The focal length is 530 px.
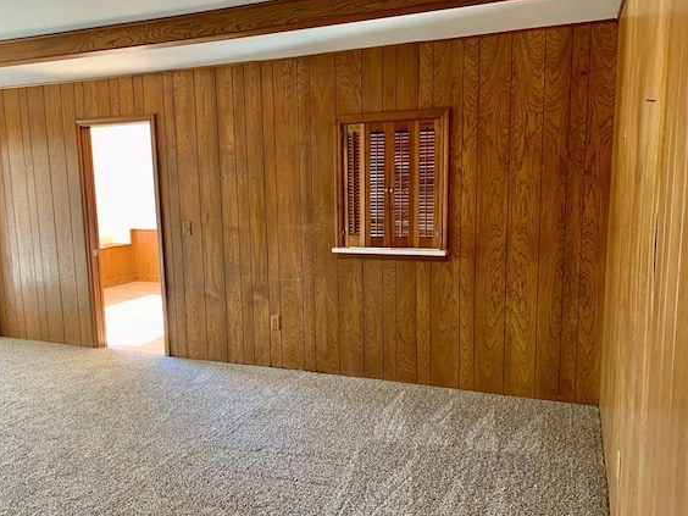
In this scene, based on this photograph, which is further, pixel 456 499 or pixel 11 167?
pixel 11 167

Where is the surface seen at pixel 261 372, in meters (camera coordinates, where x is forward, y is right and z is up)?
(4.11, -0.64, -0.90)

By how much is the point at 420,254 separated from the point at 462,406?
104cm

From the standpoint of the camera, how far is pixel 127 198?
8268 mm

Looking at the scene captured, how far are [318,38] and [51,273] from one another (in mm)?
3368

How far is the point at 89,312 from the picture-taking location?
189 inches

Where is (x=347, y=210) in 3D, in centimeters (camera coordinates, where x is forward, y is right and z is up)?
(386, 2, 35)

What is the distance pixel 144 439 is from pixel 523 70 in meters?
3.19

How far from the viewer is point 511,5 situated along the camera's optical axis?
9.19ft

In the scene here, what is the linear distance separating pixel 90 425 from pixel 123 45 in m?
2.25

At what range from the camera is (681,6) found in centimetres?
123

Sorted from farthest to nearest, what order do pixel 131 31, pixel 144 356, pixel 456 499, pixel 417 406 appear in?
pixel 144 356 → pixel 417 406 → pixel 131 31 → pixel 456 499

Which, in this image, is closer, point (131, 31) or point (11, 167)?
point (131, 31)

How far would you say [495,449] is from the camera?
2.88 m

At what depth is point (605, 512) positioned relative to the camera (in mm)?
2318

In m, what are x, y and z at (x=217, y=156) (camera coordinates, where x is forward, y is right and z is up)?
(4.17, -1.00, 0.80)

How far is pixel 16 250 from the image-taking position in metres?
5.01

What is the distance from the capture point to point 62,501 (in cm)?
239

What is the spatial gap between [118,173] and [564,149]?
23.3 ft

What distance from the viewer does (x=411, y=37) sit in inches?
135

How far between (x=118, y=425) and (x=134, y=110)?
2.56 m

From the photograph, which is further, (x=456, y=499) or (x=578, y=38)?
(x=578, y=38)

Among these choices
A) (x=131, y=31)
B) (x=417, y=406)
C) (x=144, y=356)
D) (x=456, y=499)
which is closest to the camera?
(x=456, y=499)
